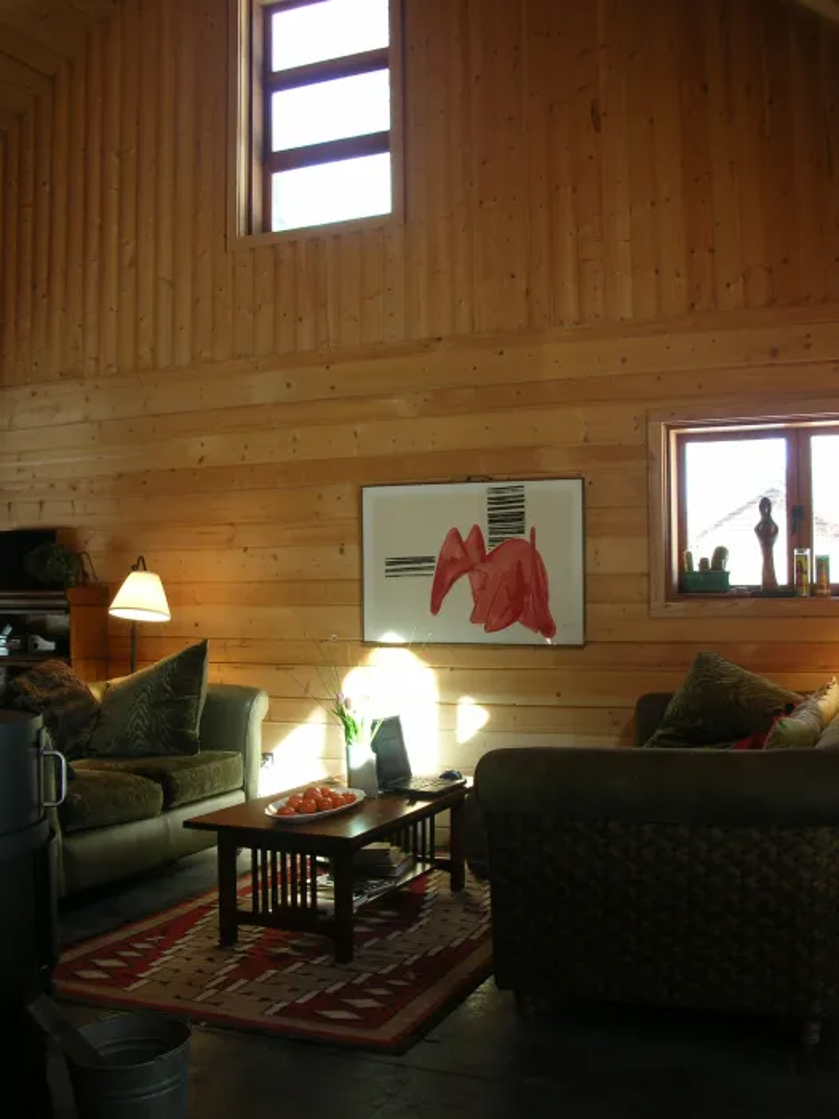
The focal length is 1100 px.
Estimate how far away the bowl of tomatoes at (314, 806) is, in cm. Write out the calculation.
Edges: (265, 814), (364, 792)
Physical size ≈ 36.0 cm
Size in pixels = sqrt((364 - 265)^2 + (814 - 792)^2) = 101 px
Distance from the camera = focal length * physical size / size in pixels = 1100 * 36.0 / 101 = 392.1 cm
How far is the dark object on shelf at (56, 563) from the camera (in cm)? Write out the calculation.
Edges: (24, 565), (86, 566)
Physical size ≈ 34.1 cm
Size in pixels = sqrt((86 - 24)^2 + (566 - 565)^2) = 62 px
Distance from the camera = focal length * physical size / size in pixels = 1100 * 34.1 / 62 = 605.0 cm
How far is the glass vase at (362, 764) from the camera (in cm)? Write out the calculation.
Edges: (362, 731), (368, 796)
Physical size ≈ 25.5 cm
Size in pixels = sqrt((368 - 362)^2 + (796 - 731)^2) = 65 px
Distance from the camera = focal length * physical size / size in pixels = 1100 * 25.5 / 65 = 431.5 cm
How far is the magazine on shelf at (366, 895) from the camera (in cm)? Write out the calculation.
Edges: (316, 880), (401, 884)
Physical size ≈ 30.9 cm
Size in pixels = sqrt((401 - 316)^2 + (884 - 880)^2) = 85 px
Distance from the camera = focal length * physical size / size in pixels = 1100 * 30.9 / 85 = 399.9 cm
